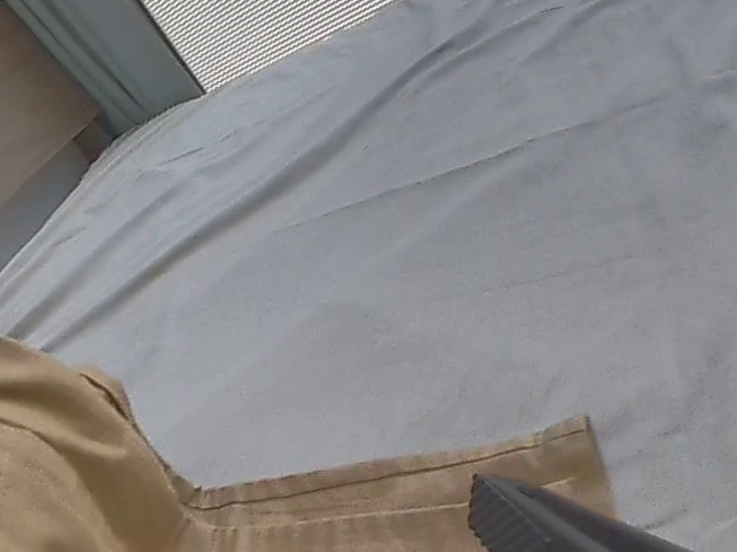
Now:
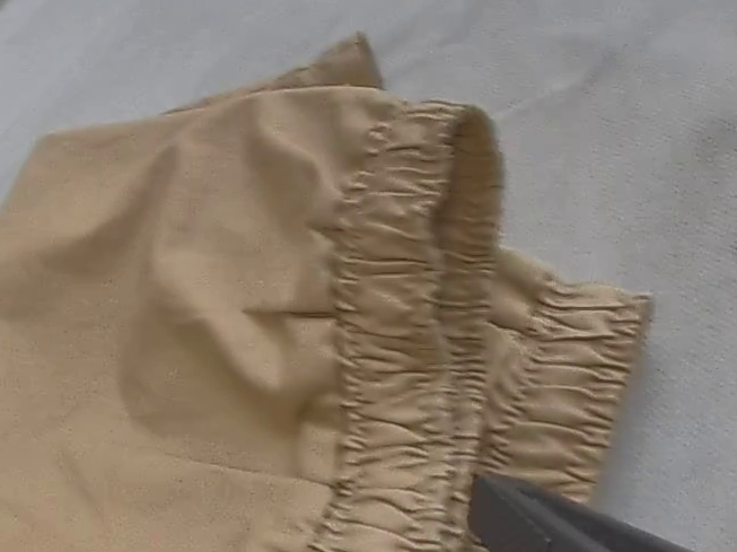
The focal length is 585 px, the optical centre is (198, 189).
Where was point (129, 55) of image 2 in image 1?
[322, 374]
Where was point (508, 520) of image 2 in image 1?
on the gripper
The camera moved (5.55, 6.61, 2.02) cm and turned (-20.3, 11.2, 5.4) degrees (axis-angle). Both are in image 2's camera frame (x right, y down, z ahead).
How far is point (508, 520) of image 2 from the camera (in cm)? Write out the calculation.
Match in image 1: it moves with the camera, so can't triangulate
Depth by eye: about 7.7 cm
